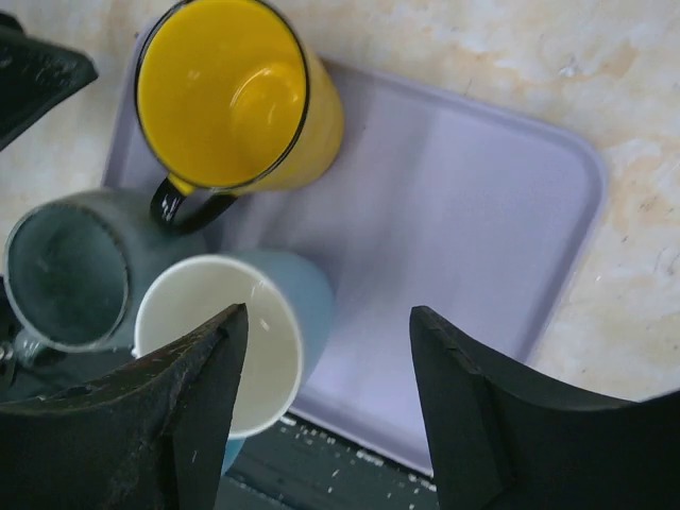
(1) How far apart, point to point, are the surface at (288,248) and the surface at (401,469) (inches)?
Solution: Approximately 6.6 inches
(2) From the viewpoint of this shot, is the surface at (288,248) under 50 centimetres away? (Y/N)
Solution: Y
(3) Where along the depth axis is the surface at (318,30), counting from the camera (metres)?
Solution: Approximately 0.259 metres
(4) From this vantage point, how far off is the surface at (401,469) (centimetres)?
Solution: Approximately 27.9 centimetres
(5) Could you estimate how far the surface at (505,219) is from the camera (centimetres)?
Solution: Approximately 24.5 centimetres
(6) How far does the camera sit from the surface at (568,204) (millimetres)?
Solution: Approximately 237 millimetres
